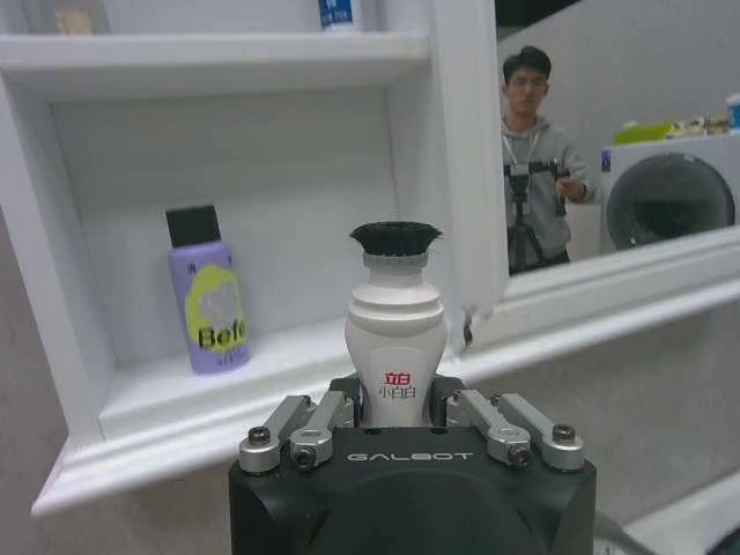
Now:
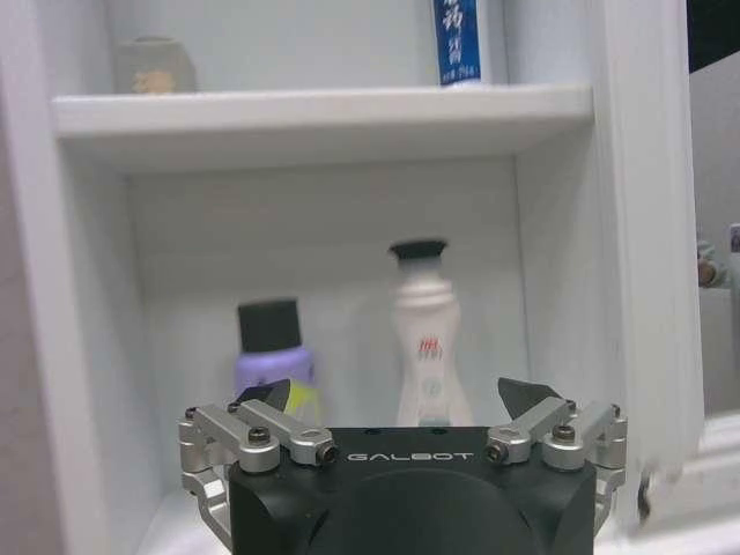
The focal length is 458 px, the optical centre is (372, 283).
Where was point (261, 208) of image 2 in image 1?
[176, 131]
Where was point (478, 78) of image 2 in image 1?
[350, 21]
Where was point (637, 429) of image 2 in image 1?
[463, 284]
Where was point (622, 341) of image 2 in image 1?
[452, 224]
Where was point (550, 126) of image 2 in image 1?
[403, 64]
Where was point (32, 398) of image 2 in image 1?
out of view
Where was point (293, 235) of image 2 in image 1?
[206, 154]
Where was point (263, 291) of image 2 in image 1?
[184, 202]
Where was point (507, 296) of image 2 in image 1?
[384, 201]
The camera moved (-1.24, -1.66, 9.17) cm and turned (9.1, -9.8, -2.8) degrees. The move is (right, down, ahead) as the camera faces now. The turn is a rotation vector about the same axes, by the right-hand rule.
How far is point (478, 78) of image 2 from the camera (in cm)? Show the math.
Match in image 1: (350, 21)
Lens distortion: small
With the camera's turn undone = (350, 21) rotated by (-9.1, 9.8, 2.8) degrees = (438, 110)
Disparity in x = 438 - 478 = -40 px
Pixels from centre = 438 - 372 = 66 px
Depth = (focal length * move right - pixels from centre * move ahead) / disparity = (458 * (-1.24) - 66 * 9.17) / (-40) = (-567.92 - 605.22) / (-40) = -1173.14 / (-40) = 29.3 cm
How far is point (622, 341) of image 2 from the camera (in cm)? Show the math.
Match in image 1: (452, 224)
Lens distortion: small
With the camera's turn undone = (452, 224) rotated by (-9.1, 9.8, 2.8) degrees = (536, 302)
Disparity in x = 536 - 622 = -86 px
Pixels from centre = 536 - 372 = 164 px
Depth = (focal length * move right - pixels from centre * move ahead) / disparity = (458 * (-1.24) - 164 * 9.17) / (-86) = (-567.92 - 1503.88) / (-86) = -2071.8 / (-86) = 24.1 cm
